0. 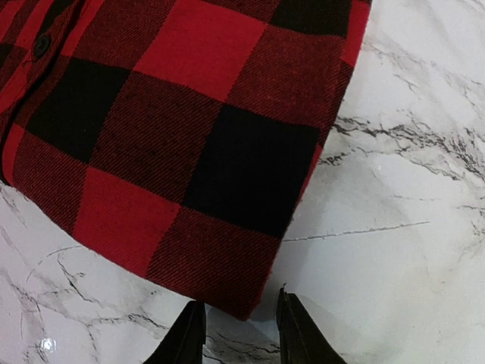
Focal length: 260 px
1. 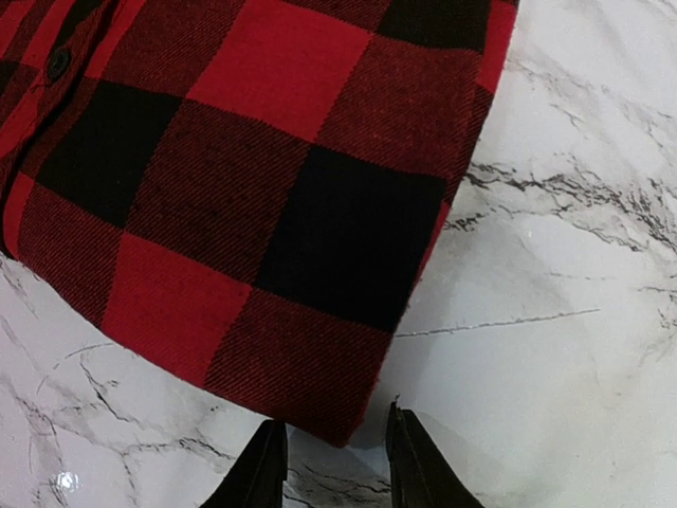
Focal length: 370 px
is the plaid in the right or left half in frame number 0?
left
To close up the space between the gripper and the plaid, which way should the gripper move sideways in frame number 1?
left
